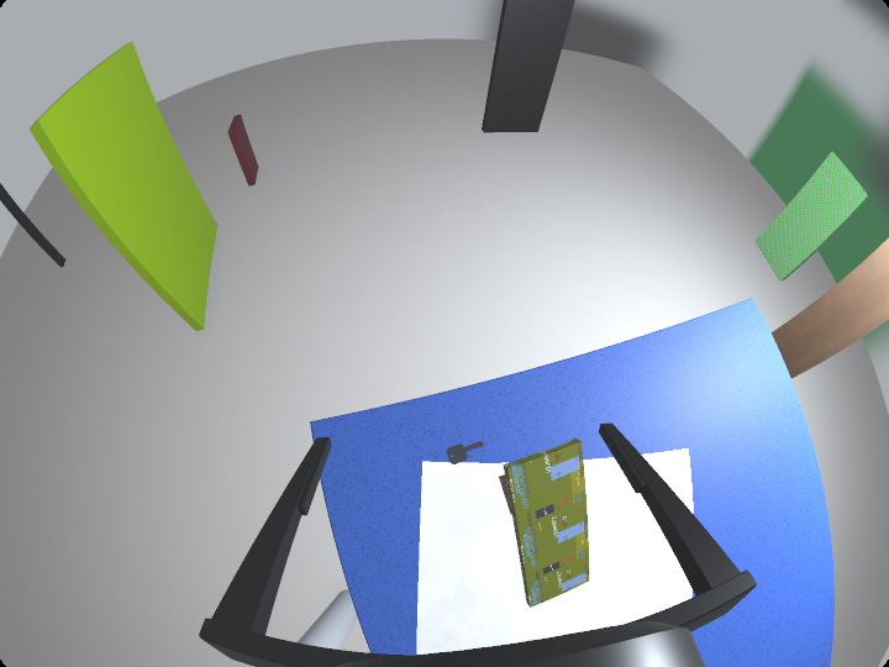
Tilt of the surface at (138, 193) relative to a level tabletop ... 90 degrees
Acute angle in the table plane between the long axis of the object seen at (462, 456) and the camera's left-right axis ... 22 degrees
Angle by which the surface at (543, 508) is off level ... 27 degrees
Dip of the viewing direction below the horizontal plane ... 63 degrees
